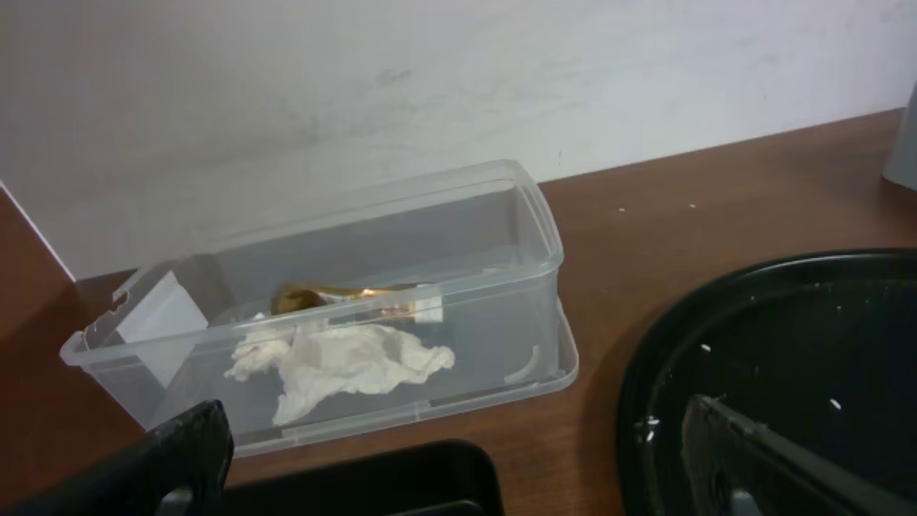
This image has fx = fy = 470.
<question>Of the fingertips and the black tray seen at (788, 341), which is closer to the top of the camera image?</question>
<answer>The black tray seen at (788, 341) is closer to the top edge than the fingertips.</answer>
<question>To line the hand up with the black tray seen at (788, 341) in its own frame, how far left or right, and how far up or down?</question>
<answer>It's 22.0 centimetres right and 11.3 centimetres down in the gripper's frame.</answer>
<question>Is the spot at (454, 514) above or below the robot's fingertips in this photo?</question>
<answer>The spot at (454, 514) appears below the robot's fingertips in the photo.</answer>
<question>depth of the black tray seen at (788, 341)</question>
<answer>30.8 centimetres.</answer>
